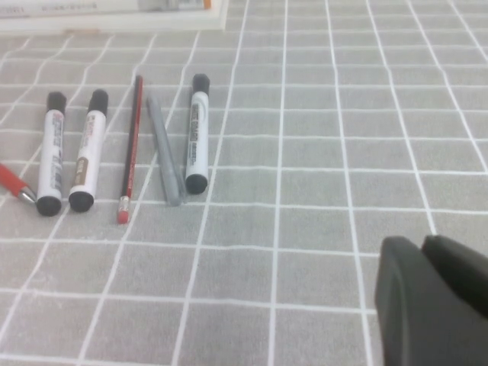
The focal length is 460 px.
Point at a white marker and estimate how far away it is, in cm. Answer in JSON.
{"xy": [84, 190], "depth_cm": 30.8}
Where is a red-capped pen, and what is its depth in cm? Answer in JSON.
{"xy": [19, 188], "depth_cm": 32.7}
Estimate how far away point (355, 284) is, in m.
0.260
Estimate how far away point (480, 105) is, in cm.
38.5
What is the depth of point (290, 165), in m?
0.339
